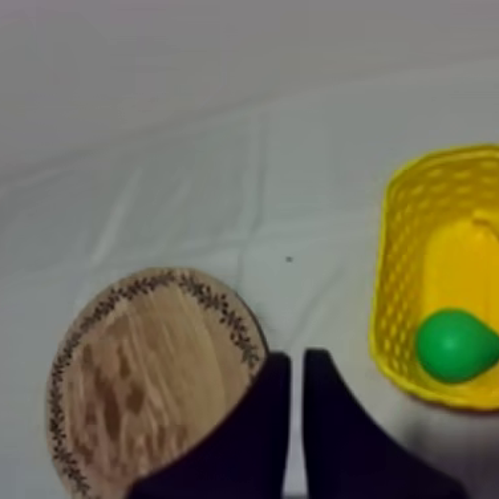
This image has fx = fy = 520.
With col = int(2 * x / width), which index would the green pear located at (455,347) get, column 1 or column 0? -> Column 1
If the photo were mistakenly rotated 180 degrees and then flipped left-to-right, which side of centre would the green pear located at (455,347) be on, left or right? -> Right
